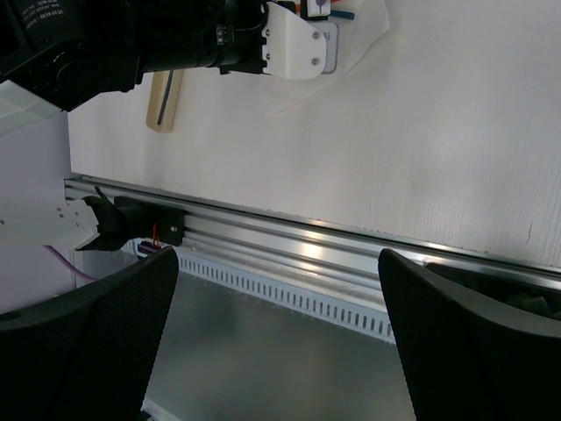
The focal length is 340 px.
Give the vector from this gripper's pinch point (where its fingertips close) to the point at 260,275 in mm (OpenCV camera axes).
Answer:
(-31, 86, 396)

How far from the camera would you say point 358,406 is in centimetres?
48.8

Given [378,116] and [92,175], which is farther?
[92,175]

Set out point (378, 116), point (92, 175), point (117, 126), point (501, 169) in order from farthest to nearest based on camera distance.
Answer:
1. point (92, 175)
2. point (117, 126)
3. point (378, 116)
4. point (501, 169)

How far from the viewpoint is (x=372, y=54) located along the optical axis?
0.404 metres

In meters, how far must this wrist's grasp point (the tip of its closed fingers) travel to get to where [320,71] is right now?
0.204

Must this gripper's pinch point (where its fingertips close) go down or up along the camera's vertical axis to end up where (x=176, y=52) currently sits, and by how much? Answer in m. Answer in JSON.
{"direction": "up", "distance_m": 0.143}

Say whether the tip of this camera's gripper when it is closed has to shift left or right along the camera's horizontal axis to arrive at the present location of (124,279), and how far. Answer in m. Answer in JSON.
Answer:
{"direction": "left", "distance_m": 0.044}

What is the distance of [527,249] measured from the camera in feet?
1.159

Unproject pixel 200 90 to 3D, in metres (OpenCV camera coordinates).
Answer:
(-0.132, -0.194, 0.555)

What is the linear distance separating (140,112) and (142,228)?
217 mm

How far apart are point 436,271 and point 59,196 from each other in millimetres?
838

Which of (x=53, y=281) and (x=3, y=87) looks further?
(x=53, y=281)

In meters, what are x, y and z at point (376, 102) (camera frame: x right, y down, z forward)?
(0.114, -0.130, 0.411)

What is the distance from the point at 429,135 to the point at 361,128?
0.081 meters

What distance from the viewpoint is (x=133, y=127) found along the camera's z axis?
2.160 feet

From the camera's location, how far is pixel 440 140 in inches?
14.97

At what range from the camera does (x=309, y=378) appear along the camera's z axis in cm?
52.5

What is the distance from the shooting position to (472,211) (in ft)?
1.229

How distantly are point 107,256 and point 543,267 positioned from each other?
79.3cm

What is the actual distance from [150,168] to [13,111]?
408mm

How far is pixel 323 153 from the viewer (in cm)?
45.8

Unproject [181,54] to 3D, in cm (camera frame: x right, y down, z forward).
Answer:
(-8.1, -12.6, 27.6)

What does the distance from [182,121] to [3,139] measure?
425 mm

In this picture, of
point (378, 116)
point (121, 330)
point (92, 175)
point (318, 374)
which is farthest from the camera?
point (92, 175)

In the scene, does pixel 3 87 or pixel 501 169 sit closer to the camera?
pixel 3 87

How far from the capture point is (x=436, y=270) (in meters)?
0.395
